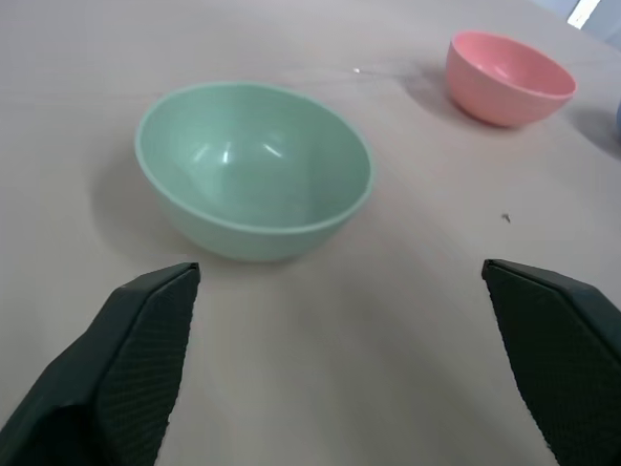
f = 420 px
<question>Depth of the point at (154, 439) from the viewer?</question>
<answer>0.07 meters.</answer>
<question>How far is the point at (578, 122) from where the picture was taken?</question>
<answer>0.48 meters.</answer>
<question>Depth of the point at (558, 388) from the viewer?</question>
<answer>0.07 meters.</answer>
